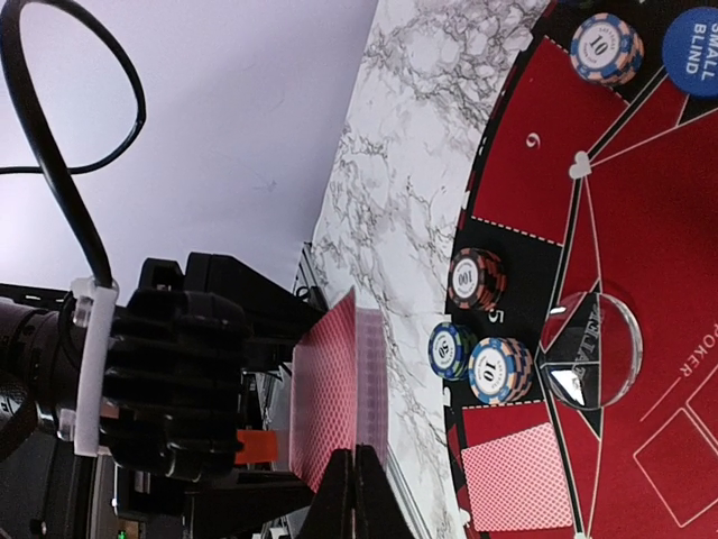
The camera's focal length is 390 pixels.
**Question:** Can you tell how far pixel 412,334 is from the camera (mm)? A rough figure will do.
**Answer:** 342 mm

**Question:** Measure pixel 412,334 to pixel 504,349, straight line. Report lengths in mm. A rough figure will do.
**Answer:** 141 mm

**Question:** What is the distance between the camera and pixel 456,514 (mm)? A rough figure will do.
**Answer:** 245 mm

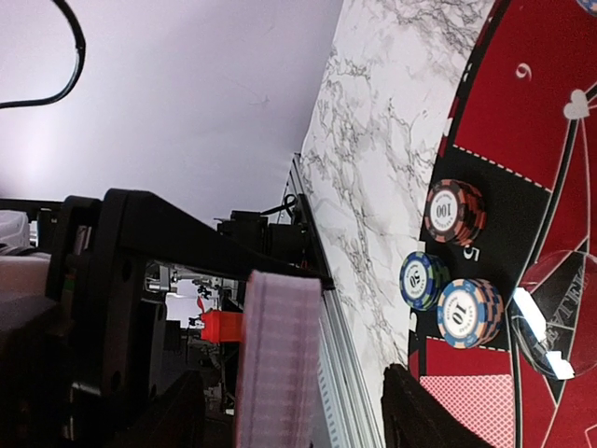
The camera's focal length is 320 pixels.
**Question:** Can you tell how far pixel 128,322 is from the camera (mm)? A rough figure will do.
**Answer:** 99 mm

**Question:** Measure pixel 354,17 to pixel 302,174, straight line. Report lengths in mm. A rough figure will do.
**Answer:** 292 mm

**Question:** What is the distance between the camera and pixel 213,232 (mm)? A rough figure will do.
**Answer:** 106 mm

